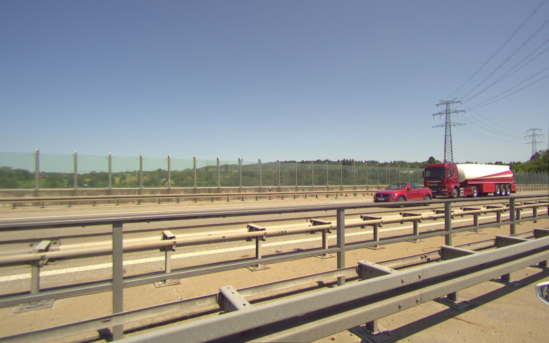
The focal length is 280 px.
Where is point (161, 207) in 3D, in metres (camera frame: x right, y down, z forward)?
(-7.08, 1.98, 17.27)

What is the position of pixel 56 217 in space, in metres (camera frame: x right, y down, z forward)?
(-9.30, 1.78, 11.88)

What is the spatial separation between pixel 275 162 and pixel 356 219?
22.1m

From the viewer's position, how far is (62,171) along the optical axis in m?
18.7

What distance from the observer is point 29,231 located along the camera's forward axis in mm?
8537

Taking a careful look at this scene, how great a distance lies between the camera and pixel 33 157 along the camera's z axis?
58.5ft

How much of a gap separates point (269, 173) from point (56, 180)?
4611cm

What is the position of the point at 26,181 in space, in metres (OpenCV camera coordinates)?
(-15.84, 0.49, 17.86)

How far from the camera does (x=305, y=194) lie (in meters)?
28.5

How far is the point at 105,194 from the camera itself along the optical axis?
61.5ft

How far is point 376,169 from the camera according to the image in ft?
112

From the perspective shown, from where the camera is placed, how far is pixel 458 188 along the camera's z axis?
90.2ft

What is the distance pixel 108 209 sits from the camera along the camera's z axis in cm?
1605

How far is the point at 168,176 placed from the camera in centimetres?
2198

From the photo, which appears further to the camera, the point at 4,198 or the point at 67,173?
the point at 67,173

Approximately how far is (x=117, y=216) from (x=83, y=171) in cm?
950

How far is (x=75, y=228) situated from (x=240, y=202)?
41.8ft

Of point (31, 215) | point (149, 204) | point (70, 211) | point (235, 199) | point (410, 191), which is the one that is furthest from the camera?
point (235, 199)

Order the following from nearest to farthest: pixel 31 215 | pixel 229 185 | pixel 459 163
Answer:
pixel 31 215, pixel 229 185, pixel 459 163

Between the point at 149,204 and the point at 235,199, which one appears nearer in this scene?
the point at 149,204

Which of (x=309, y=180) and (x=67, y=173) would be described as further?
(x=309, y=180)

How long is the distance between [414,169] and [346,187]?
526 inches

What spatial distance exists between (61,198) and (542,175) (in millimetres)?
84509
